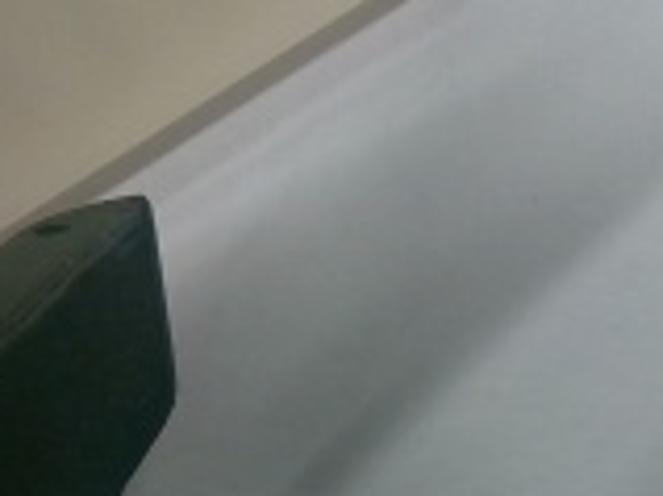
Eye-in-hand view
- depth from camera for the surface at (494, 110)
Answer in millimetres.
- 144 millimetres
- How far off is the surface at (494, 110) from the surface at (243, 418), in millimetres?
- 62 millimetres
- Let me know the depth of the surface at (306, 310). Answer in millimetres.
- 129 millimetres
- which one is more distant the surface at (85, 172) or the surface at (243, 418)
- the surface at (85, 172)
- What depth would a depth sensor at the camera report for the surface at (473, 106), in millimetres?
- 145 millimetres
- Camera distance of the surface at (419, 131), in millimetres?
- 144 millimetres
